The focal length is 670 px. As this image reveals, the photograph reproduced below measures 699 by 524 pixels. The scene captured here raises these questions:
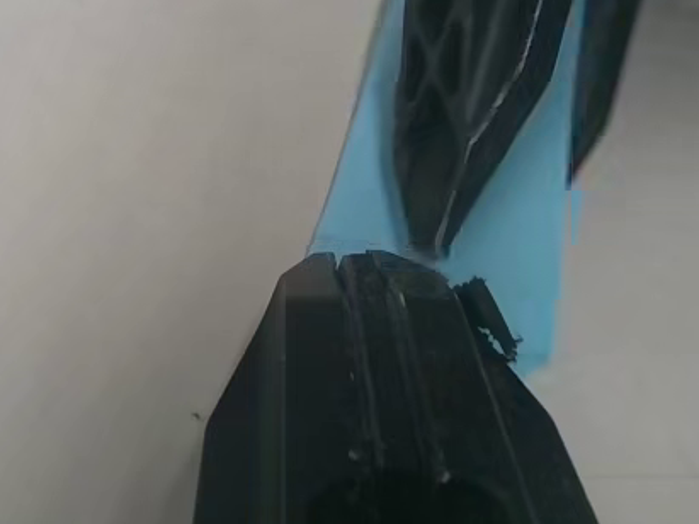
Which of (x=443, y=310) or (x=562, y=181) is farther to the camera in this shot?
(x=562, y=181)

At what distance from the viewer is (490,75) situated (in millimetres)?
94

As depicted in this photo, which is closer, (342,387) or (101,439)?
(342,387)

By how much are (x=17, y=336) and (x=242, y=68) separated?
0.06 meters

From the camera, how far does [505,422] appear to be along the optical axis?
0.206ft

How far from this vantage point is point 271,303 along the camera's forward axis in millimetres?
75

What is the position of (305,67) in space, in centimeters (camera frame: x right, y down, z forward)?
(-0.9, -3.7, 12.6)

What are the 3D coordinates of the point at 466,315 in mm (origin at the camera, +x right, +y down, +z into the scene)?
(12, 6, 72)

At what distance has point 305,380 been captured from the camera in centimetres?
6.3

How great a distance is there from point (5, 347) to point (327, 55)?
77mm

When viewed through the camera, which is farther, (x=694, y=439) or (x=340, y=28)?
(x=340, y=28)

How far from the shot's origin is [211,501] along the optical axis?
6.2 cm

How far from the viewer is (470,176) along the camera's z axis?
93 mm

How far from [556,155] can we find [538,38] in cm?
2.0

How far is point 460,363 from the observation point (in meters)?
0.07

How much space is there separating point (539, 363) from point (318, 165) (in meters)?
0.05

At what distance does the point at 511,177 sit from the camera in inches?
4.16

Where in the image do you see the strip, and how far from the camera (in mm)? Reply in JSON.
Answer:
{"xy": [505, 233], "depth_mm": 104}
